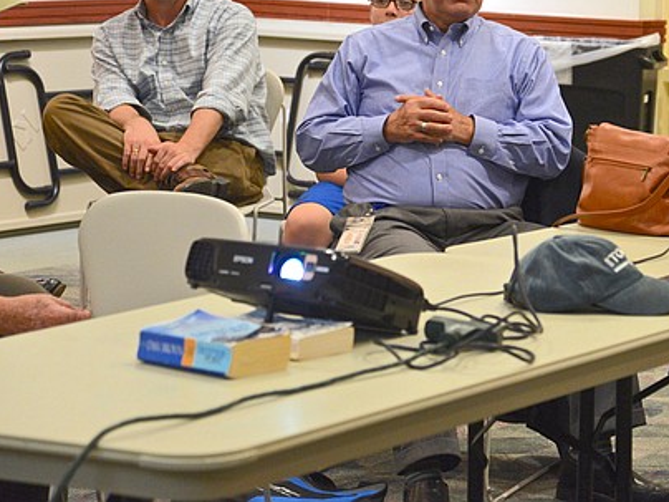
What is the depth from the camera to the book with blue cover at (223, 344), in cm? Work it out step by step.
Edge pixels: (139, 331), (290, 360)
Real size across the line of sight ≈ 21.8 cm
Size in pixels = √((290 − 139)² + (360 − 331)²) = 154 px
Focal length ≈ 1680 px
Depth = focal length × real size / size in pixels = 1680 × 21.8 / 154 = 237.8 cm
